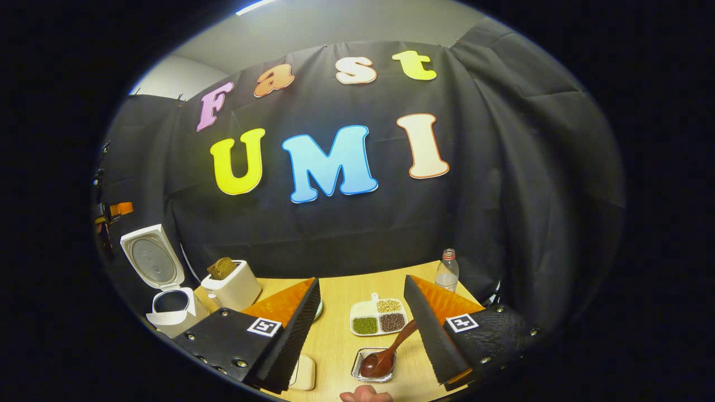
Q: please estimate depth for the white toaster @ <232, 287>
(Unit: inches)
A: around 16.3 in
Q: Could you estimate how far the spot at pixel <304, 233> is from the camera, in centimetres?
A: around 69.6 cm
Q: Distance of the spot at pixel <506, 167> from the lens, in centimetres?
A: around 51.4 cm
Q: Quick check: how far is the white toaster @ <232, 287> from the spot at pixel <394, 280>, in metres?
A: around 0.568 m
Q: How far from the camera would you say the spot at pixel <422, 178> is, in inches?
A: around 25.9 in
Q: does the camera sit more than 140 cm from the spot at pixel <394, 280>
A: no
